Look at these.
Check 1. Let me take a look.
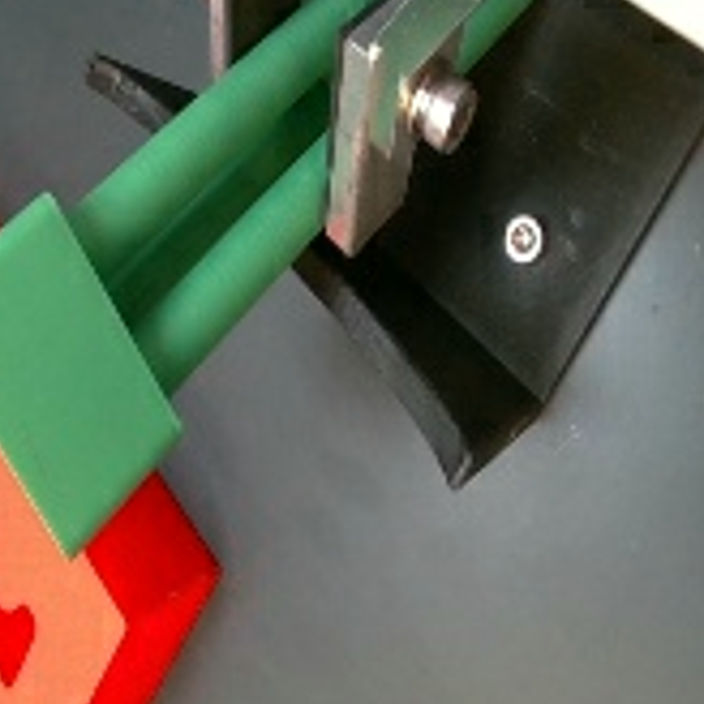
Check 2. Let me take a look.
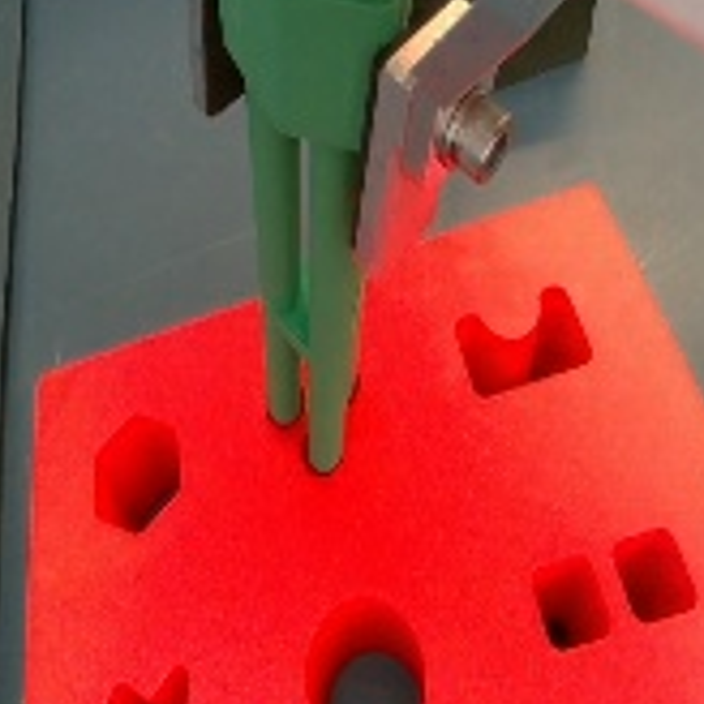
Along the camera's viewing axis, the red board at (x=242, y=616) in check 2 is 216 mm out.
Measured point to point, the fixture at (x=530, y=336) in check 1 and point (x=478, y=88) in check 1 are 54 mm apart.
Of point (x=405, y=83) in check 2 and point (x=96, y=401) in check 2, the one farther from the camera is point (x=96, y=401) in check 2.
